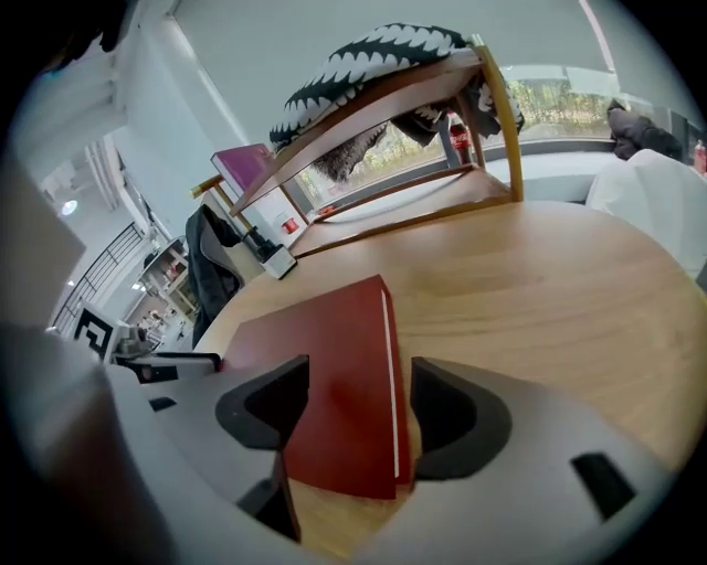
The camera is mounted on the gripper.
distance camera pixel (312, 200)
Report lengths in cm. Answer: About 107.4 cm
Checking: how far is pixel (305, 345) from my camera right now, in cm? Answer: About 14.9 cm
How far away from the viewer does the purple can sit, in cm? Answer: No purple can in this image
